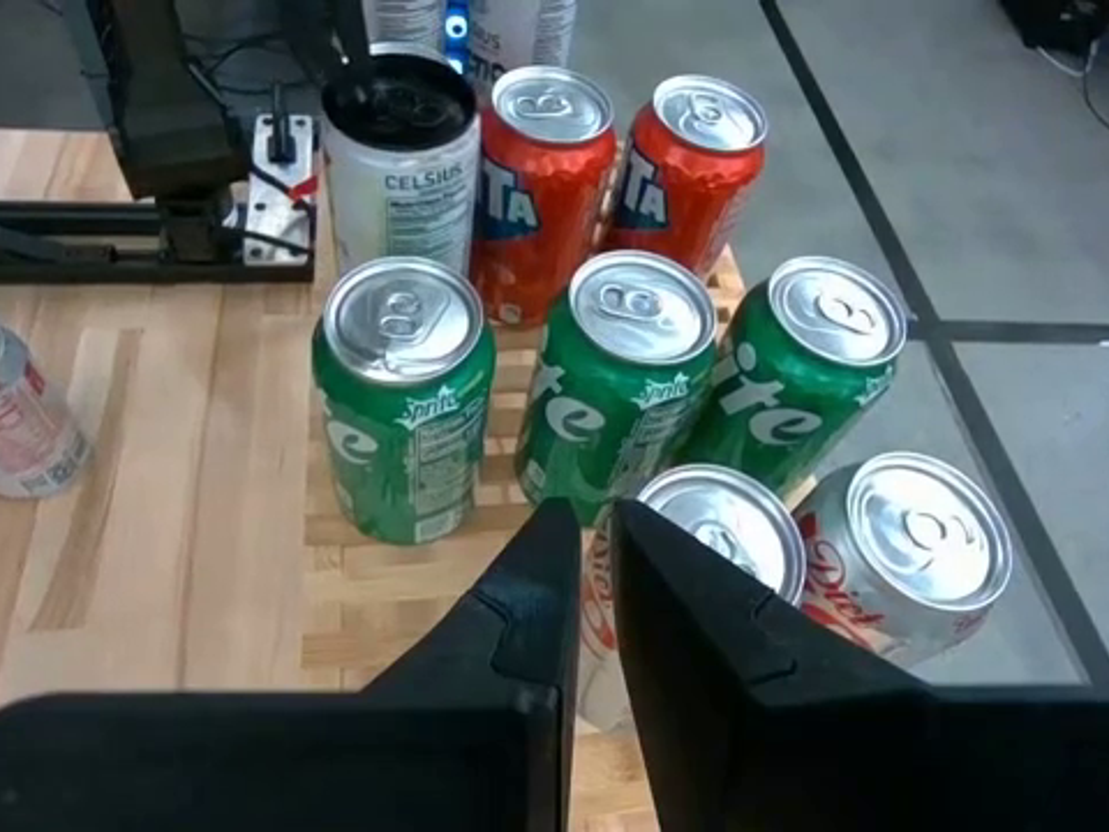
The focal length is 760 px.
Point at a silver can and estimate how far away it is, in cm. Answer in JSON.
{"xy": [909, 553], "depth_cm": 22.6}
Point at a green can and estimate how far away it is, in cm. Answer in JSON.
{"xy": [400, 336], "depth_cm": 24.3}
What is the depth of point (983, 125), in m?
2.478
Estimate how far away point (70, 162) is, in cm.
66.0
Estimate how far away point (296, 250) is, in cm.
61.3
